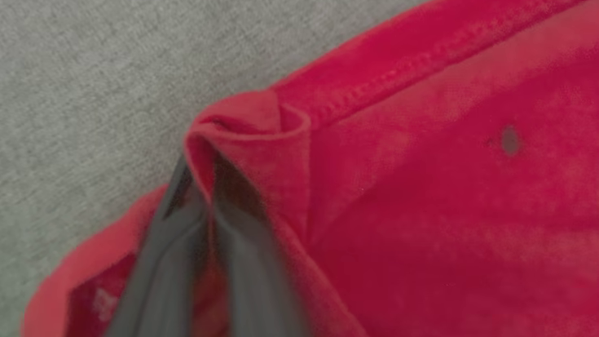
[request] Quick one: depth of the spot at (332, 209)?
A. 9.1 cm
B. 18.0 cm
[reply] A
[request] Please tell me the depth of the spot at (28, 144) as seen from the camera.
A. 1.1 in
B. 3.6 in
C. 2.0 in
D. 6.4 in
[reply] B
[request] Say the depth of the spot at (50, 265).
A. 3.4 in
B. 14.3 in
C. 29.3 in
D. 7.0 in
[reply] A
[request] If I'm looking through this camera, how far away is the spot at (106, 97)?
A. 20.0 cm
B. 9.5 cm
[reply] B
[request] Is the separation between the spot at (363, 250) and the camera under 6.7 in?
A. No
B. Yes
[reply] B
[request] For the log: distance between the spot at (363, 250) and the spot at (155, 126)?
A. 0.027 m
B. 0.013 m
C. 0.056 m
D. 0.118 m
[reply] C
